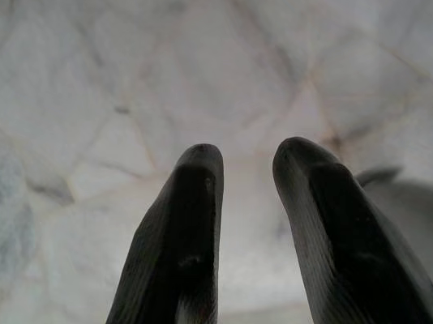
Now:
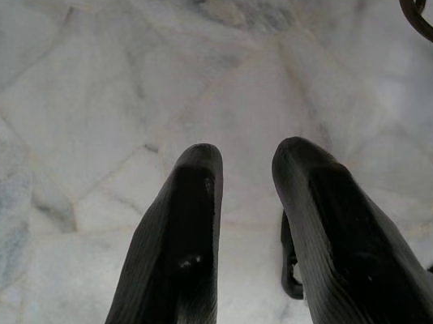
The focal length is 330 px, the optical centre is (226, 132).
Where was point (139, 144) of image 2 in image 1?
[109, 110]
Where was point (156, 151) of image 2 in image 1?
[127, 113]
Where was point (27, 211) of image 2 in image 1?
[25, 196]
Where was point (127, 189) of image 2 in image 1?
[110, 153]
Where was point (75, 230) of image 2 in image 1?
[73, 201]
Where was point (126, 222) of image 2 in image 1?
[117, 183]
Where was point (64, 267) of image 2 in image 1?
[72, 236]
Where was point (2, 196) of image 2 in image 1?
[0, 187]
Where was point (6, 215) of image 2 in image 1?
[9, 203]
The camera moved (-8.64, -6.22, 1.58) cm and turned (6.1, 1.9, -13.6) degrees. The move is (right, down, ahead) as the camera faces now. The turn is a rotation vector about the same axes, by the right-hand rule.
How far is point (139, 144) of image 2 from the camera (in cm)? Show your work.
Match in image 1: (109, 110)
Lens distortion: small
Without the rotation = (109, 110) rotated by (-6.1, -1.9, 13.6) degrees = (102, 116)
Shift in x = 102 − 139 = -37 px
Pixels from centre = 102 − 226 = -124 px
Depth = (focal length × move right − pixels from centre × move ahead) ÷ shift = (330 × (-8.64) − (-124) × 1.58) ÷ (-37) = (-2851.2 − (-195.92)) ÷ (-37) = -2655.28 ÷ (-37) = 71.8 cm
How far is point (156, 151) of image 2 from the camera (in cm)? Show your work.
Match in image 1: (127, 113)
Lens distortion: small
Without the rotation = (127, 113) rotated by (-6.1, -1.9, 13.6) degrees = (119, 124)
Shift in x = 119 − 156 = -37 px
Pixels from centre = 119 − 226 = -107 px
Depth = (focal length × move right − pixels from centre × move ahead) ÷ shift = (330 × (-8.64) − (-107) × 1.58) ÷ (-37) = (-2851.2 − (-169.06)) ÷ (-37) = -2682.14 ÷ (-37) = 72.5 cm
